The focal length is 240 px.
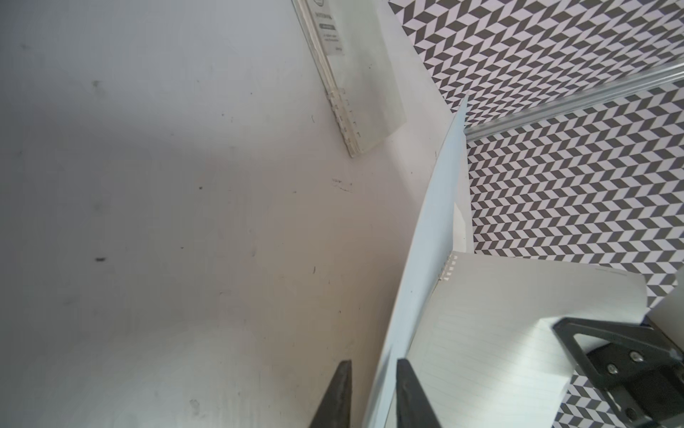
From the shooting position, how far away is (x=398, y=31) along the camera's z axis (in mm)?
403

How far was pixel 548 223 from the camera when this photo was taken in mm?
702

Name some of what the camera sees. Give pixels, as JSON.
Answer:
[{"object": "lined page", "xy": [499, 334]}]

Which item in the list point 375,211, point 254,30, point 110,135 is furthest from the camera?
point 375,211

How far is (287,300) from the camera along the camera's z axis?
171 millimetres

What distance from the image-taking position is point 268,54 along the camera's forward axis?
0.584 ft

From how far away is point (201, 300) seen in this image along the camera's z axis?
12.8 cm

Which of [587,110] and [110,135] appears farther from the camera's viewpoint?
[587,110]

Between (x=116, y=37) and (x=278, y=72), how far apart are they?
94 millimetres

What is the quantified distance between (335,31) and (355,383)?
1.058 feet

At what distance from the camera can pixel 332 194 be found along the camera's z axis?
0.727ft

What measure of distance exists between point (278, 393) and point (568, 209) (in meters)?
0.845

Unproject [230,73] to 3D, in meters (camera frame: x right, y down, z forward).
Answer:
(-0.081, -0.091, 0.153)

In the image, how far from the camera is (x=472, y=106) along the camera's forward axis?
26.13 inches

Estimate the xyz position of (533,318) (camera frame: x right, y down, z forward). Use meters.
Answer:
(0.158, 0.078, 0.214)

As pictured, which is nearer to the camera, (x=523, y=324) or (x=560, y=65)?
(x=523, y=324)

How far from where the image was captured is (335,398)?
7.0 cm

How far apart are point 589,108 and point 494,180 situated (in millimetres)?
278
